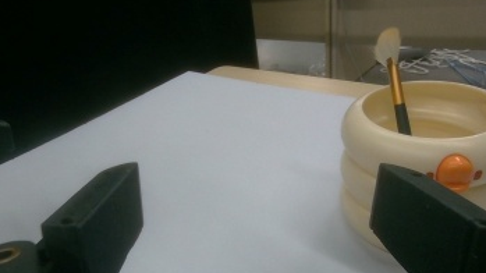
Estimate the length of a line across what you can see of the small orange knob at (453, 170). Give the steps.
Real span ≈ 2.0 cm
Opposite edges: (439, 163), (472, 180)
Apparent span = √((472 − 439)² + (180 − 163)²) = 37 px
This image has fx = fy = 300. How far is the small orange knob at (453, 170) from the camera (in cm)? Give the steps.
Depth = focal length × real span ÷ apparent span = 300 × 2.0 ÷ 37 = 16.2 cm
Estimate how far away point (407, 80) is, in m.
1.698
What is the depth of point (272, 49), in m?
1.877
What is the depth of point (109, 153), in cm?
43.0
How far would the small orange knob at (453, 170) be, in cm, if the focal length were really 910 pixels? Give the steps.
Depth = focal length × real span ÷ apparent span = 910 × 2.0 ÷ 37 = 49.2 cm
